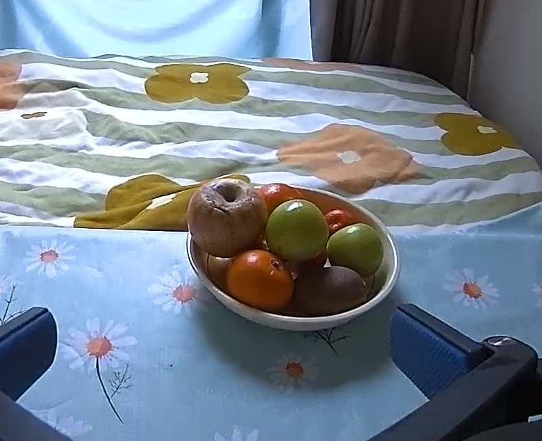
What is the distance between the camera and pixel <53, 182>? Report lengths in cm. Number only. 91.5
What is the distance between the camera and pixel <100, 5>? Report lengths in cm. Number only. 156.2
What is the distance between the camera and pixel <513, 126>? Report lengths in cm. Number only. 139.3
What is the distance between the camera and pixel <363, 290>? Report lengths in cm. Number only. 44.1
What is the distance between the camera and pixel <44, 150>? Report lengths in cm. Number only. 99.7
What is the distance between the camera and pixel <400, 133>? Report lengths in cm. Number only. 117.8
